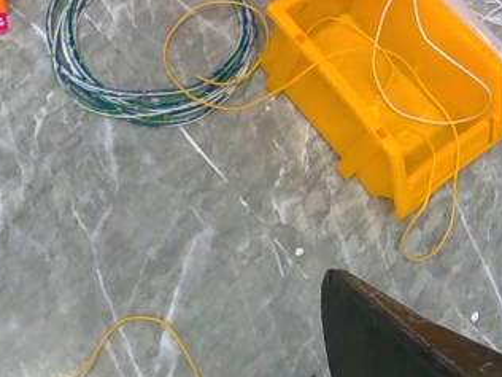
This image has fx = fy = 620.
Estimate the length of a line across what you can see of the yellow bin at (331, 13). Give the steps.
True size: about 13.0 cm
Edge pixels: (318, 128), (455, 14)
Size in pixels = sqrt((455 - 318)^2 + (128 - 14)^2) = 178 px
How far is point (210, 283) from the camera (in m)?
0.459
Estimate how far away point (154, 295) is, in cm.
45.3
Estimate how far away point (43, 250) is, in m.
0.455
